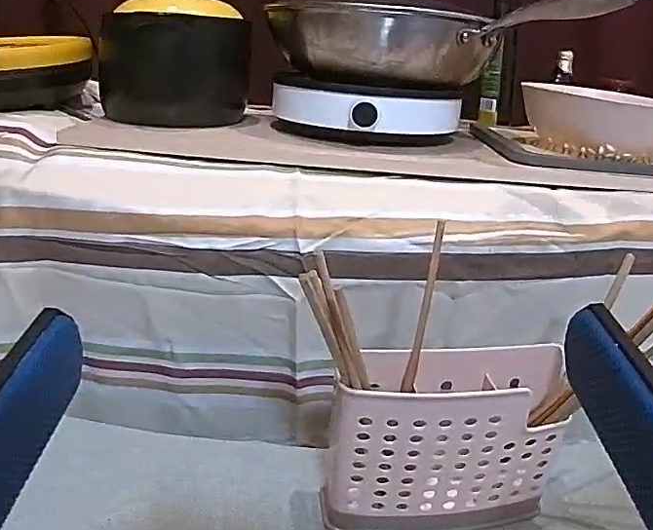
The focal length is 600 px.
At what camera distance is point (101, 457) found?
51.4cm

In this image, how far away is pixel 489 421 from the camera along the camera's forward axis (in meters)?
0.43

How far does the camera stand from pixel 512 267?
60.5cm

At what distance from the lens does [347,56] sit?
671 mm

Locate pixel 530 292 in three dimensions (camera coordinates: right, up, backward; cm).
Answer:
(21.5, -3.5, -61.4)

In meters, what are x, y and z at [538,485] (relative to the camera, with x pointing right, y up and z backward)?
(0.177, -0.196, -0.470)

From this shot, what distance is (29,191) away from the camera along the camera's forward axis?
59.9 cm

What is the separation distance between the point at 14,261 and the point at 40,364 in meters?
0.59

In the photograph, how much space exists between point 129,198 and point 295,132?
26.3 cm

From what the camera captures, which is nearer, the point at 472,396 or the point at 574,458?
the point at 472,396

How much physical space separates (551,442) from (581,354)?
0.38 meters

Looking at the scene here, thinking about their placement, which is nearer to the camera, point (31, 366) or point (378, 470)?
point (31, 366)

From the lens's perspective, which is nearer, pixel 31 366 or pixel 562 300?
pixel 31 366

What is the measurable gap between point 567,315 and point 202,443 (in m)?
0.40

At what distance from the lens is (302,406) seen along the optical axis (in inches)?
26.20

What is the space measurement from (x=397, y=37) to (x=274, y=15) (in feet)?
0.56

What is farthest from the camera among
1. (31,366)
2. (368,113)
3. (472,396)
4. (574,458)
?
(368,113)

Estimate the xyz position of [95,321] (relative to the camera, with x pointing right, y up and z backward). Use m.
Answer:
(-0.259, -0.072, -0.643)

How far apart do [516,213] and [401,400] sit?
11.45 inches

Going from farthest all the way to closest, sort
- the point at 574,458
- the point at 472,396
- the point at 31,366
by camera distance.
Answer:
the point at 574,458
the point at 472,396
the point at 31,366

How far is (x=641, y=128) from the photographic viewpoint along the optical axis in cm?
63.7

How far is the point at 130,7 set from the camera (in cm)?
69.7

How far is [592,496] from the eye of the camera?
497mm
